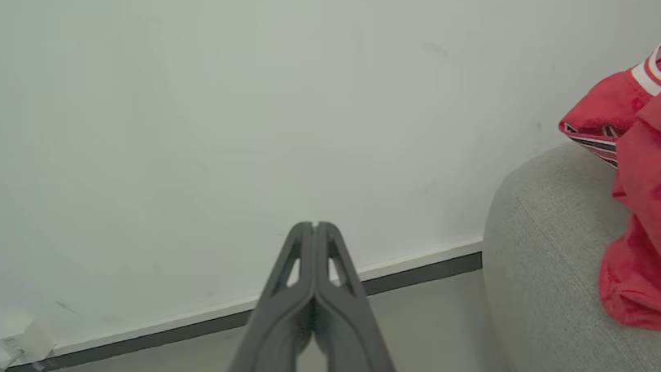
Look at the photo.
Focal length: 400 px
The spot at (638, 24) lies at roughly 22.2 inches from the camera.
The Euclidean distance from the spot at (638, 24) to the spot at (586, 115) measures 15.3 inches.
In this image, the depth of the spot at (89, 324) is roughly 34.3 inches.
